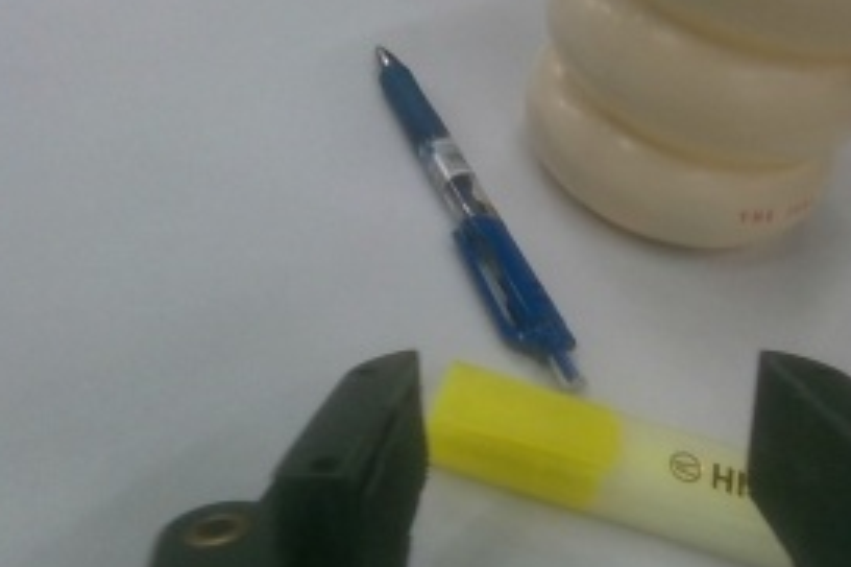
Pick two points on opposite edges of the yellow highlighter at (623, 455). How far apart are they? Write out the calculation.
Actual size: about 2.3 cm
Edge pixels: (604, 519), (634, 420)
Apparent size = sqrt((634 - 604)^2 + (519 - 420)^2) = 103 px
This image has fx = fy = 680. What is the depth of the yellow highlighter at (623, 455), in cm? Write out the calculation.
Distance = focal length * actual size / apparent size = 680 * 2.3 / 103 = 15.2 cm
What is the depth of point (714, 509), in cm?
14.6
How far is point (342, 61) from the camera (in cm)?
24.1
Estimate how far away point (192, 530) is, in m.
0.066
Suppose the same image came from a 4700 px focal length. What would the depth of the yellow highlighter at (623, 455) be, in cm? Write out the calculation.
Distance = focal length * actual size / apparent size = 4700 * 2.3 / 103 = 105.0 cm
